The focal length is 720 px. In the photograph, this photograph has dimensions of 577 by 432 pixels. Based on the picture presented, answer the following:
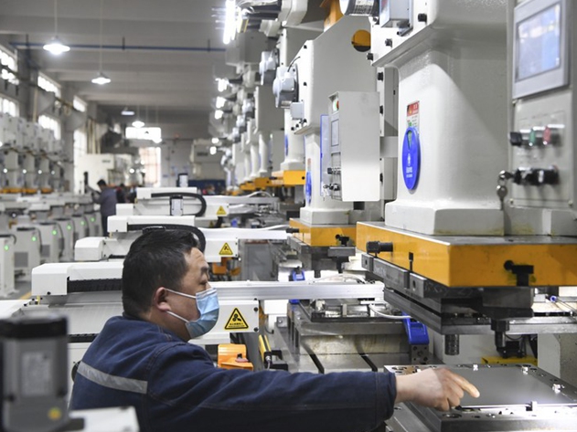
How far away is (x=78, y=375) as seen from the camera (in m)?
2.05

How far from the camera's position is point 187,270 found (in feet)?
7.45

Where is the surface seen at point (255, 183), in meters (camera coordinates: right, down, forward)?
(-0.40, -0.40, 8.80)

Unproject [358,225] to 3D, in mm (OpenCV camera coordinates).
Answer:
(301, 39, 3071)

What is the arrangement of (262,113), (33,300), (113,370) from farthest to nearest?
(262,113), (33,300), (113,370)

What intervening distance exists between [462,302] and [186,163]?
1218 inches

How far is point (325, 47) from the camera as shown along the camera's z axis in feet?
15.1

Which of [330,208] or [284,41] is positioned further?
[284,41]

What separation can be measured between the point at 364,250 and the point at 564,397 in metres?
1.00

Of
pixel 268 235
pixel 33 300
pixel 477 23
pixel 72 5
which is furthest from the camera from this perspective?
pixel 72 5

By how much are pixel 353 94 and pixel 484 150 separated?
4.05ft

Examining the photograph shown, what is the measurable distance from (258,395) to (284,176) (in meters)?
3.94

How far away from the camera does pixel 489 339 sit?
12.8 feet

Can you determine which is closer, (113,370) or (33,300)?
(113,370)

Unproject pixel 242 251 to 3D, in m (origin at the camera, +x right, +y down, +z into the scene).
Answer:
(-0.44, 0.34, 6.95)

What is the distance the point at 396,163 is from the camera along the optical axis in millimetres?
3683

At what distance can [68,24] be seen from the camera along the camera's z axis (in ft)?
49.1

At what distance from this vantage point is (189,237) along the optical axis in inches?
93.8

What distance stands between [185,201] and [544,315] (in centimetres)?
503

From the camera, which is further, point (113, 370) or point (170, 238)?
point (170, 238)

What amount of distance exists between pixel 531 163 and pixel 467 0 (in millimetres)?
664

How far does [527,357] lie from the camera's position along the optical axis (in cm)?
363

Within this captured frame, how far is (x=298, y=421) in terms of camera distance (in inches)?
73.2
